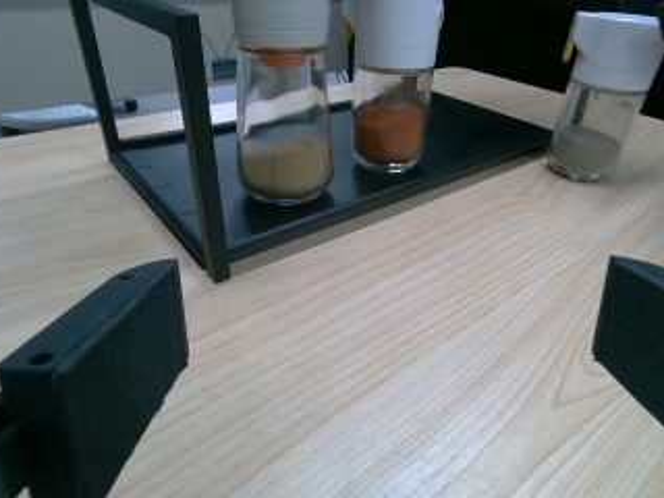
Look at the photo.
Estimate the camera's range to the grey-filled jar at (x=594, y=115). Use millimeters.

386 mm

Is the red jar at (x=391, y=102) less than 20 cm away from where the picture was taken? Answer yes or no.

no

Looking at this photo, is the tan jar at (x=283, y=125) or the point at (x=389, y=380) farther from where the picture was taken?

the tan jar at (x=283, y=125)

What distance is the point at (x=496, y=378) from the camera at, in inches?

8.6 in

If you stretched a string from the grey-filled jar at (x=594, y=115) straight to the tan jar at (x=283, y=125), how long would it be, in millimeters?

278 mm

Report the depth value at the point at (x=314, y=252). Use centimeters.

30.6 cm

